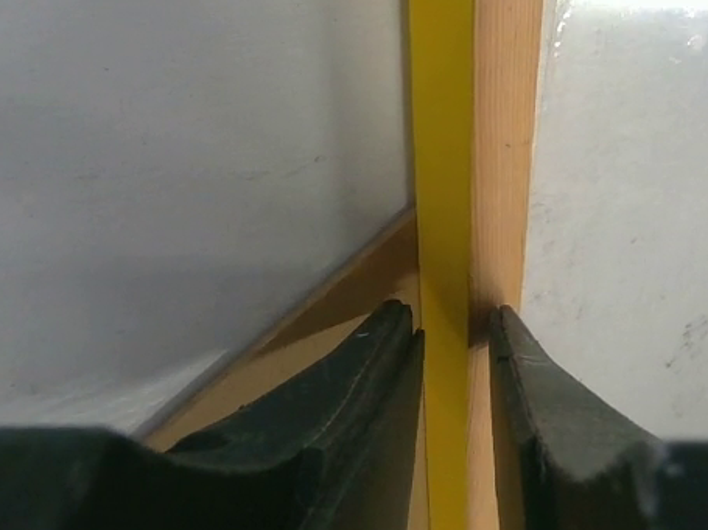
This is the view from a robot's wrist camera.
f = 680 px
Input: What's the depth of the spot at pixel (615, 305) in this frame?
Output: roughly 21.4 cm
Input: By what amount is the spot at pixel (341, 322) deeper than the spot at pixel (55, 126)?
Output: roughly 4.7 cm
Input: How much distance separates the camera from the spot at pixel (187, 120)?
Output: roughly 11.9 cm
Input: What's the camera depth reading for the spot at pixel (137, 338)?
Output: roughly 13.7 cm
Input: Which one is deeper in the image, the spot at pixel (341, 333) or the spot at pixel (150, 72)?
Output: the spot at pixel (341, 333)
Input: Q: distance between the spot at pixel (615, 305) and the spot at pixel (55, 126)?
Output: roughly 17.1 cm
